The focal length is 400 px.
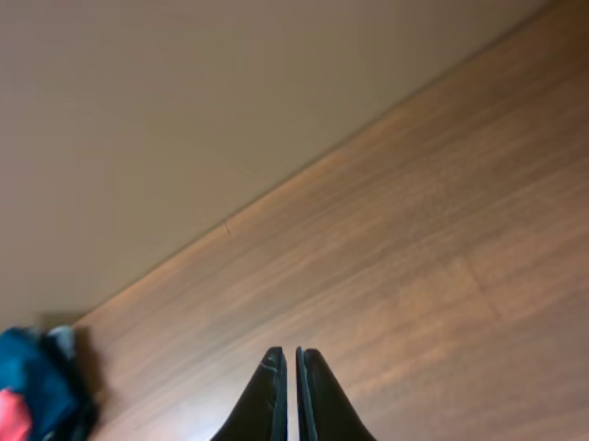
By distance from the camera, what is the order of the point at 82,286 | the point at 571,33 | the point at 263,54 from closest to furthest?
the point at 263,54, the point at 571,33, the point at 82,286

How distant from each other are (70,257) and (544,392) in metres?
0.715

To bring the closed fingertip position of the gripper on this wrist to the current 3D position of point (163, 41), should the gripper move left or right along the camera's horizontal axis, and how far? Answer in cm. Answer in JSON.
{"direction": "left", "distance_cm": 15.5}

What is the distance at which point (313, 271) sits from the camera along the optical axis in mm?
611

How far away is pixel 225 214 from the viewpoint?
2.423 feet

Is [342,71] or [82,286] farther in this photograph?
[82,286]

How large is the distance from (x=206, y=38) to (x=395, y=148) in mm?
332

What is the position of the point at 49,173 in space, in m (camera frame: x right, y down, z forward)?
(-0.341, -0.066, 0.554)

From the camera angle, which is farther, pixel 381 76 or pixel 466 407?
pixel 381 76

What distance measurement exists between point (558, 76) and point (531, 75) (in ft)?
0.117

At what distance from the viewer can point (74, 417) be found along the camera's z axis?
2.235 feet

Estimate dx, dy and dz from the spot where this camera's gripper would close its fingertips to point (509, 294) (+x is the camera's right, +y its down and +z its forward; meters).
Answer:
(0.250, 0.052, 0.364)

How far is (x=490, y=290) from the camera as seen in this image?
1.548 ft

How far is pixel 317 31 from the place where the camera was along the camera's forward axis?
0.520 m

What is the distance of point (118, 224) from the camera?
26.34 inches

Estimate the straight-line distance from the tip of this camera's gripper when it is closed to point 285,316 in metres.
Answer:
0.514

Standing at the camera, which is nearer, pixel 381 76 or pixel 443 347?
pixel 443 347

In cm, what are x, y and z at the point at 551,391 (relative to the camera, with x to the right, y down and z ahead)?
(26.1, 17.4, 39.8)

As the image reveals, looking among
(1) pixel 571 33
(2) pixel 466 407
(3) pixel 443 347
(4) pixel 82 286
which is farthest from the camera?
(4) pixel 82 286

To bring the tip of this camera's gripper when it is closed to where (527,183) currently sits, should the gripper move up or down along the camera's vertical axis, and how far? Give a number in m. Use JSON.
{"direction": "up", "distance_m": 0.083}

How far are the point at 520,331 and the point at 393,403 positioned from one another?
0.167m

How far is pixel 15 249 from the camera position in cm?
63.6

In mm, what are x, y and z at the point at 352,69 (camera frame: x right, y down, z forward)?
(86, -224, 585)

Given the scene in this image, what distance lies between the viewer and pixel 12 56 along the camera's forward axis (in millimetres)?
431

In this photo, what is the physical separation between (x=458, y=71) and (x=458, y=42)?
0.055 m

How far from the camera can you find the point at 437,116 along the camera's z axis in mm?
630

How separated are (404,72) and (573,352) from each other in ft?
1.453
